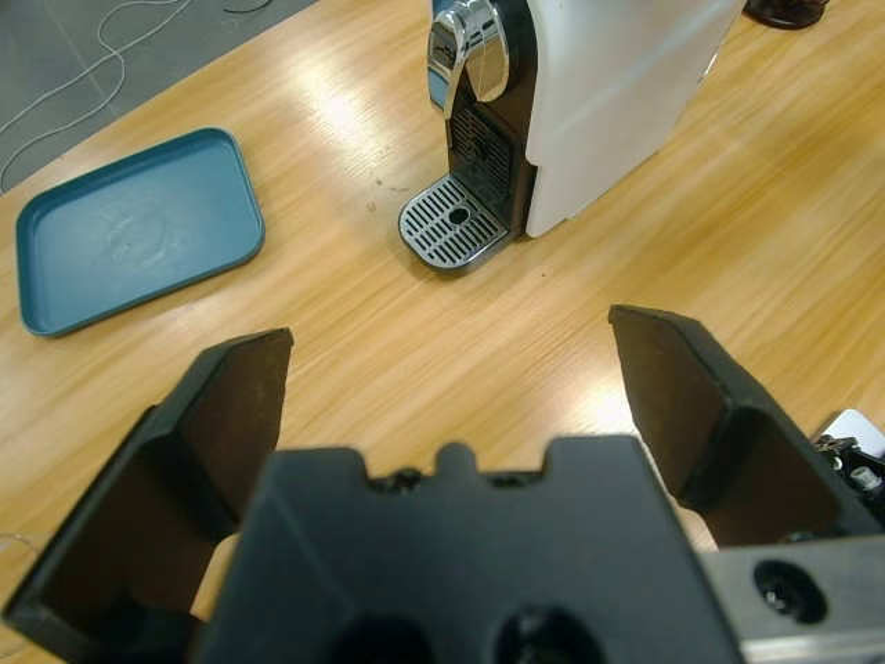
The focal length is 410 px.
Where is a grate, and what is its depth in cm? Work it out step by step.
Location: (447, 227)
Edge pixels: (419, 256), (476, 199)
Size in pixels = sqrt((476 - 419)^2 + (256 - 199)^2) = 81 px
Physical size: about 7.3 cm
Depth = focal length * physical size / size in pixels = 410 * 7.3 / 81 = 37.0 cm
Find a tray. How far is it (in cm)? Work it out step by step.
Location: (163, 217)
Edge pixels: (18, 276), (250, 184)
Size in pixels = sqrt((250 - 18)^2 + (276 - 184)^2) = 250 px
Physical size: about 24.2 cm
Depth = focal length * physical size / size in pixels = 410 * 24.2 / 250 = 39.7 cm
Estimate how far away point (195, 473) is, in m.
0.078
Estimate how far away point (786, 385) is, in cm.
33.4
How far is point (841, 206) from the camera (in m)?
0.379
